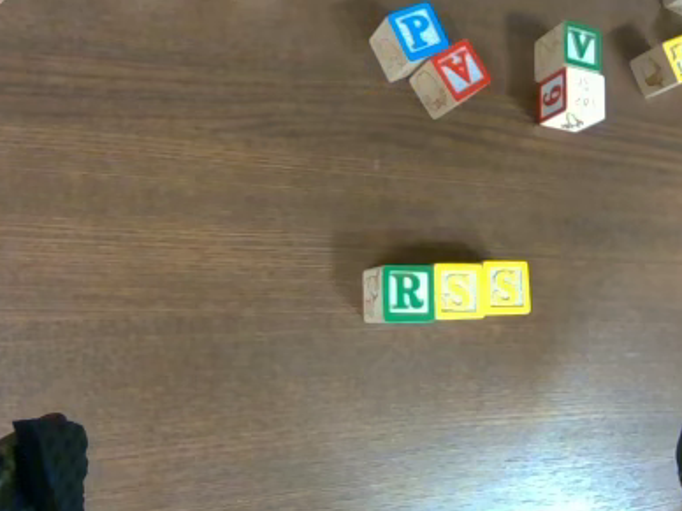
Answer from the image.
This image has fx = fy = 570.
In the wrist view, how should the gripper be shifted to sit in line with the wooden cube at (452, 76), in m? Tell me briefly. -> Adjust 0.052 m right and 0.013 m up.
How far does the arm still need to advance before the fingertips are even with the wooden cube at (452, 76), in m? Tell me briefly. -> Roughly 0.273 m ahead of the tips.
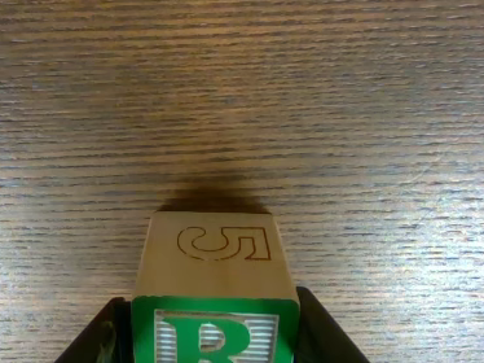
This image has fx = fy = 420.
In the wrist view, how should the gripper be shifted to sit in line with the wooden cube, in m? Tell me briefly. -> Adjust 0.004 m right and 0.020 m up.
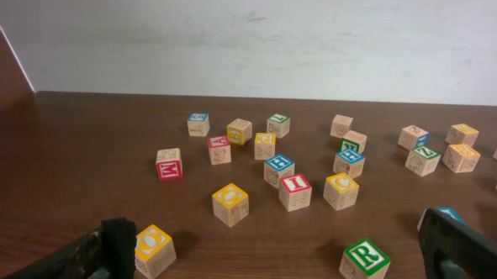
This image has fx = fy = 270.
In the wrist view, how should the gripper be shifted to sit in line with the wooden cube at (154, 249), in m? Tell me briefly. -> Adjust 0.103 m left and 0.129 m down.
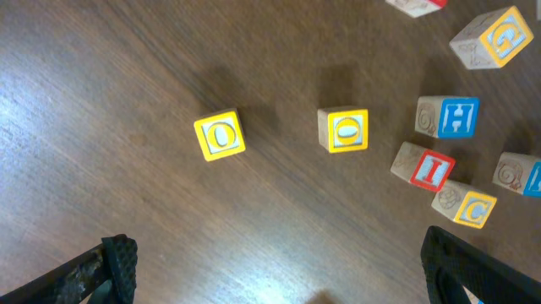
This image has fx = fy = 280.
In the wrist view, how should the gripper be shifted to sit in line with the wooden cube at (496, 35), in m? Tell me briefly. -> Adjust 0.162 m right and 0.062 m up.
